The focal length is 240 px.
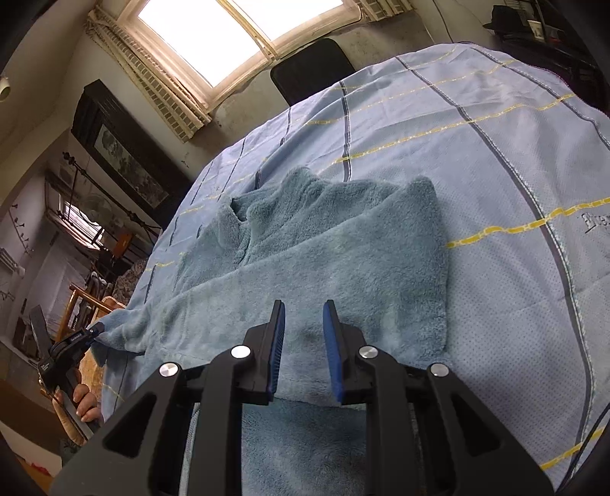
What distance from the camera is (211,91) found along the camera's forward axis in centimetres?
121.5

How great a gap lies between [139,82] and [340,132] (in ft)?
4.886

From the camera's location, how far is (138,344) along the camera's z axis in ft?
0.917

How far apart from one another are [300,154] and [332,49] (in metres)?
1.032

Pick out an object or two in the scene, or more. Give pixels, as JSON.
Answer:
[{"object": "light blue bed cover", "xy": [496, 153]}]

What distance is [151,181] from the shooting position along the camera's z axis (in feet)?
4.963

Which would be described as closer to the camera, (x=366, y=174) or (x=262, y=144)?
(x=366, y=174)

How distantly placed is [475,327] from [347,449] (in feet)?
0.313

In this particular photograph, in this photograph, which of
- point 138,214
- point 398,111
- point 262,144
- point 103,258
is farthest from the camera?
point 103,258

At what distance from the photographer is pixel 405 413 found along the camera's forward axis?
48 mm

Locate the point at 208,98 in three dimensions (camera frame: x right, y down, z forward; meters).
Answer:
(-0.623, -1.009, 1.236)

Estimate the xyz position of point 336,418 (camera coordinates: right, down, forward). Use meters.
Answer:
(0.019, 0.092, 0.104)

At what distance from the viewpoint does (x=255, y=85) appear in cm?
111.2

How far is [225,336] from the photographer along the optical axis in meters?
0.189

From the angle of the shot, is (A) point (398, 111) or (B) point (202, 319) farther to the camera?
(A) point (398, 111)

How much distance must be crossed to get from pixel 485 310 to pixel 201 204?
0.558 metres

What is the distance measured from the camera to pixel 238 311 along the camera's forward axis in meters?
0.201

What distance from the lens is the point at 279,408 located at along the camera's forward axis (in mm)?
129
